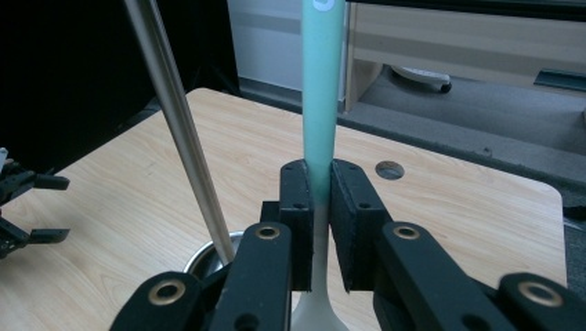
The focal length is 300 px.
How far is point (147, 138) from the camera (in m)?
0.643
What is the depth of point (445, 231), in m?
0.427
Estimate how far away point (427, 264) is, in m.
0.059
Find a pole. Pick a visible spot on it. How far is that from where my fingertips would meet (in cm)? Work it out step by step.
Where the fingertips would meet: at (316, 182), depth: about 11.2 cm
Pole: at (181, 130), depth: about 22.7 cm
Ahead = object depth - fingertip depth = 22.7 - 11.2 = 11.5 cm
Right of the fingertips: about -9.3 cm
Down from the fingertips: about -3.3 cm
Total distance = sqrt(ahead^2 + right^2 + down^2) = sqrt(11.5^2 + (-9.3)^2 + (-3.3)^2) = 15.2 cm
